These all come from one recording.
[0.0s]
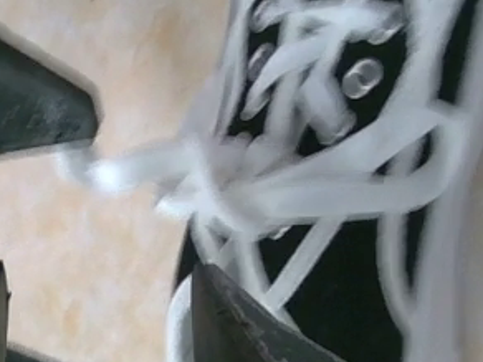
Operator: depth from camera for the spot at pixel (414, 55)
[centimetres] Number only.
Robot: 19.1
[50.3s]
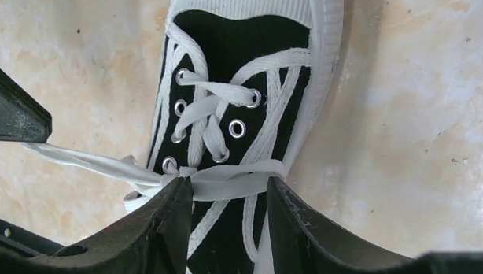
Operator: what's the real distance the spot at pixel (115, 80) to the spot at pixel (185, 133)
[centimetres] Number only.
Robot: 11.8
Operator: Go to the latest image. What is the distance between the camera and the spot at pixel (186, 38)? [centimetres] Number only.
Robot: 16.7
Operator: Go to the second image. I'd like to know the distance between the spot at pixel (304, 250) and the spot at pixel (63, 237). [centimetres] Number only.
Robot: 31.6
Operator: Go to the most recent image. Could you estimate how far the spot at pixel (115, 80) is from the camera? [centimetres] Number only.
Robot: 25.1
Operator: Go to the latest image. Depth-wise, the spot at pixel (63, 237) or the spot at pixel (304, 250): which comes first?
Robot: spot at pixel (304, 250)
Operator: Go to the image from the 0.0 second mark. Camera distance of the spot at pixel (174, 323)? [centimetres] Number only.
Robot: 22.6
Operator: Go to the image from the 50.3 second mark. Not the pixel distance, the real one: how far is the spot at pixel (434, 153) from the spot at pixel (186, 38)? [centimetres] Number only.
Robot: 13.5
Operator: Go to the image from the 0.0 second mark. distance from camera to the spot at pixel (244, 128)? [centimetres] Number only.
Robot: 21.7
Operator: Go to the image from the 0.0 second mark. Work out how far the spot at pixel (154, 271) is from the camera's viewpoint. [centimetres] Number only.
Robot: 33.8
